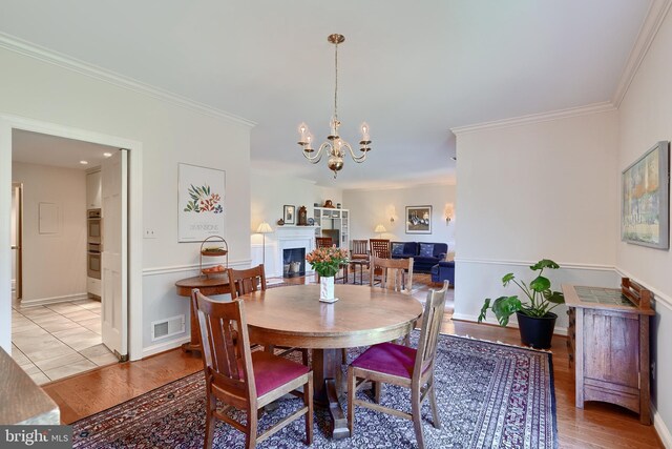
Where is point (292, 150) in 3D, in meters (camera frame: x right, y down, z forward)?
(-0.74, -1.25, 5.60)

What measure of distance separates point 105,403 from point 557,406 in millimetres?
3185

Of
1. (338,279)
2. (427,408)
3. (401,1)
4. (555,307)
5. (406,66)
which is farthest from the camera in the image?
(338,279)

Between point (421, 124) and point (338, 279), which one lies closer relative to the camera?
point (421, 124)

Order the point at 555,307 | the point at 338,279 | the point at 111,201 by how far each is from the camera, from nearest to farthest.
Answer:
the point at 111,201, the point at 555,307, the point at 338,279

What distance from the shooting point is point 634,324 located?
2.20 m

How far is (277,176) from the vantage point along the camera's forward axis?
26.6 feet

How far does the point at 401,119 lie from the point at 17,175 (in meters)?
5.90

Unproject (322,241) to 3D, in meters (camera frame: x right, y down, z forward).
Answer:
(-0.36, 0.46, 8.98)

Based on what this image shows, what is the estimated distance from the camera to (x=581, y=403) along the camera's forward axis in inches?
90.2

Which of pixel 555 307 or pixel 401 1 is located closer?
pixel 401 1

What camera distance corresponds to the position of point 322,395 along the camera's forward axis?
2213 mm

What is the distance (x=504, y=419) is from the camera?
2135 millimetres

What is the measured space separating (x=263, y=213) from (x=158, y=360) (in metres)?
4.86

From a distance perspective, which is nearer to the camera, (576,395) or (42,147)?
(576,395)

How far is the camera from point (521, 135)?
3.97m

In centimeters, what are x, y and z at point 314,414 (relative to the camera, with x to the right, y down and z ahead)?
(-14, 125, 217)

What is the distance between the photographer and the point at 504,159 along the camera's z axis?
4078mm

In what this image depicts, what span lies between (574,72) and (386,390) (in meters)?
3.04

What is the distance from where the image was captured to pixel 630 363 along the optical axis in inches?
86.7

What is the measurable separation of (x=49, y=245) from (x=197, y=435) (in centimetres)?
541

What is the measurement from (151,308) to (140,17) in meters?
2.47

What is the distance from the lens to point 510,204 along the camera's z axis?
159 inches
